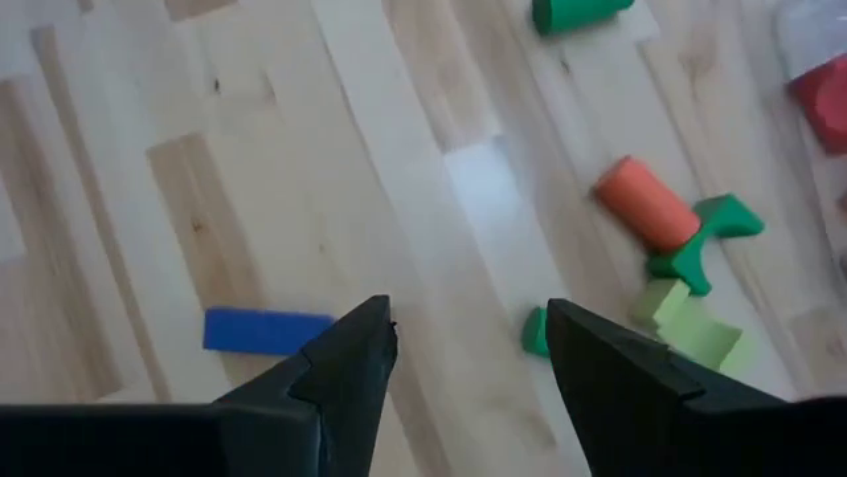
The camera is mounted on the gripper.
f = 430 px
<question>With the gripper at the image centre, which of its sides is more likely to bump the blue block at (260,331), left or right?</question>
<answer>left</answer>
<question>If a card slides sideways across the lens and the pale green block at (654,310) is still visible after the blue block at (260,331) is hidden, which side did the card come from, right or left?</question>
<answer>left</answer>
